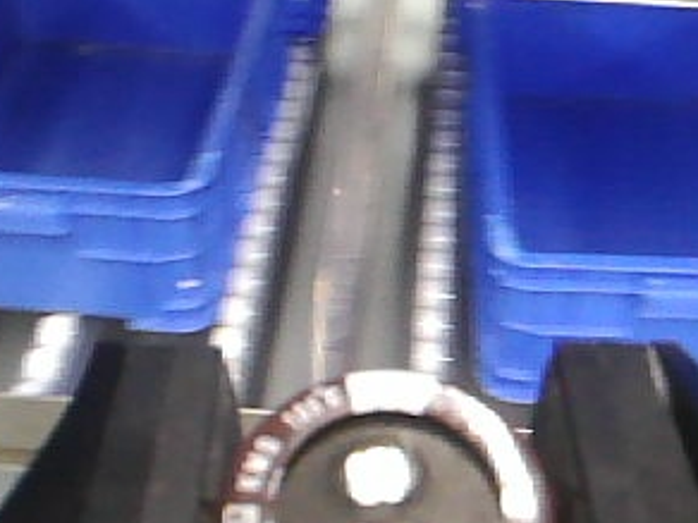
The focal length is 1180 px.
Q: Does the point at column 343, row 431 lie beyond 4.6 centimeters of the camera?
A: Yes
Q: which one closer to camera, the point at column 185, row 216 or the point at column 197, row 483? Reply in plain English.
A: Of the two, the point at column 185, row 216 and the point at column 197, row 483, the one nearest the camera is the point at column 197, row 483.
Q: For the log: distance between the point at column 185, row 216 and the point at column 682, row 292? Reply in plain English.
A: In the real scene, the point at column 185, row 216 and the point at column 682, row 292 are separated by 40.0 centimeters, point to point.
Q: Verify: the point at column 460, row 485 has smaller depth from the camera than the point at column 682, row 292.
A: Yes
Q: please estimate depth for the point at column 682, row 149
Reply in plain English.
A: From the viewpoint of this photo, the point at column 682, row 149 is 121.4 centimeters away.
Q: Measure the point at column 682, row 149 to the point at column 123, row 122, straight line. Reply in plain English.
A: The actual distance between the point at column 682, row 149 and the point at column 123, row 122 is close to 56.5 centimeters.
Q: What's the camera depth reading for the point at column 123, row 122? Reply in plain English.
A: Seen from the camera, the point at column 123, row 122 lies at a depth of 112.5 centimeters.
